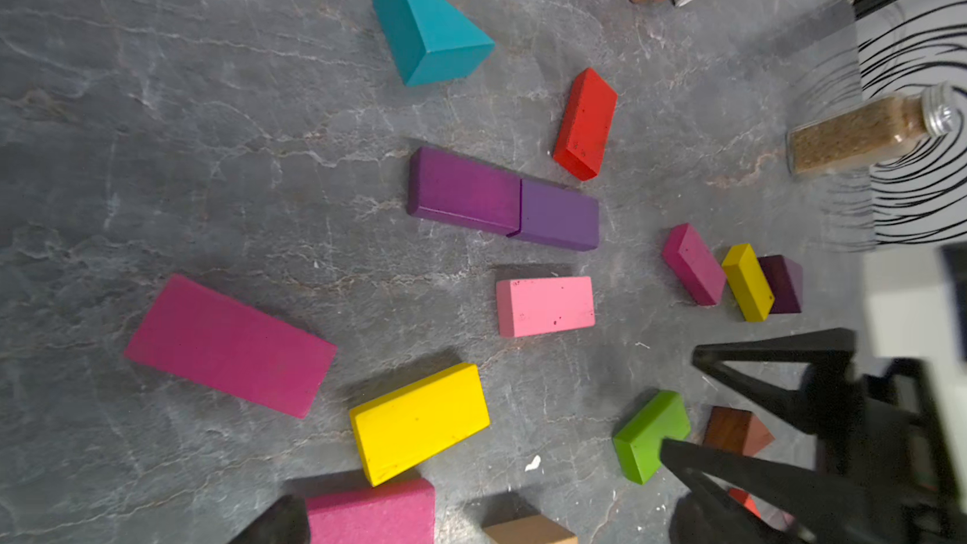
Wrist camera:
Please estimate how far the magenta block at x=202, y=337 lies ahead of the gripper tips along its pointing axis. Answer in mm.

About 52 mm along the axis.

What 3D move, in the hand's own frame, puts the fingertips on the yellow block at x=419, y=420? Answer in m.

The gripper should go 0.030 m left, 0.039 m down and 0.068 m forward.

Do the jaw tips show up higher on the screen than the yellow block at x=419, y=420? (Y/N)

N.

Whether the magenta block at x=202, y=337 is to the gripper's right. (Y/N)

N

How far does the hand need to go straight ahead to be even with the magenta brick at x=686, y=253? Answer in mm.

About 208 mm along the axis.

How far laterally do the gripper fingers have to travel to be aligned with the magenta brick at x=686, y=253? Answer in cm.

Best guess: 14.9 cm right.

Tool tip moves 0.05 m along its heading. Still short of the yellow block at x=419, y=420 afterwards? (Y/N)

Y

